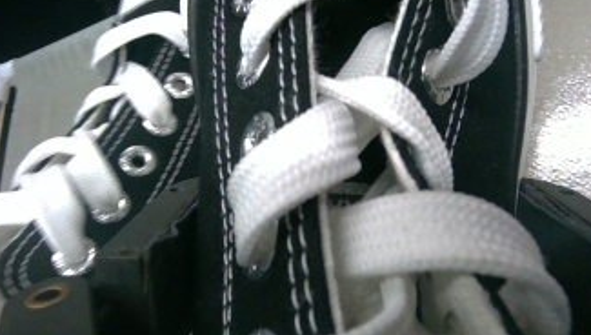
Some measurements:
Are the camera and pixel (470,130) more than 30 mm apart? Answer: Yep
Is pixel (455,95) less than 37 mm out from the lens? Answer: Nope
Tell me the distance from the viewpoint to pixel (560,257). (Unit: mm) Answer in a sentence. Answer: I'd estimate 72 mm.
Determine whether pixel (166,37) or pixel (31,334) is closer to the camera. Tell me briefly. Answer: pixel (31,334)
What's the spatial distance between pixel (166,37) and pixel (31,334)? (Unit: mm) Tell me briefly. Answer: roughly 114 mm
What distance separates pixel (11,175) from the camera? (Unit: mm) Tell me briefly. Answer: Close to 285 mm.
